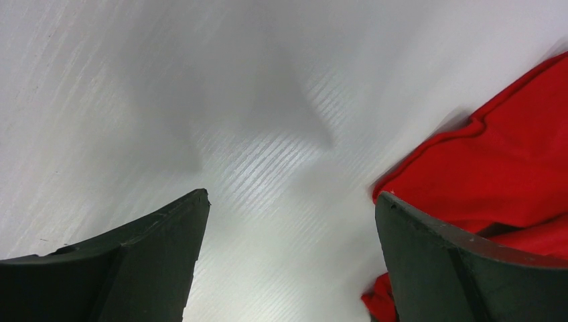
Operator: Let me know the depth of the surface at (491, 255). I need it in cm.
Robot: about 7.0 cm
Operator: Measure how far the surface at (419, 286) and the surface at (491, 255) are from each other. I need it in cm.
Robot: about 3.4 cm
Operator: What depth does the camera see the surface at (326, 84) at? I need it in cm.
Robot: about 15.5 cm
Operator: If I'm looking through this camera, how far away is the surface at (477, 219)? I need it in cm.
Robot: about 22.0 cm
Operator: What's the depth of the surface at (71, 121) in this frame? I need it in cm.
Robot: about 13.3 cm
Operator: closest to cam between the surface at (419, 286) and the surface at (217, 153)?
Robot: the surface at (419, 286)
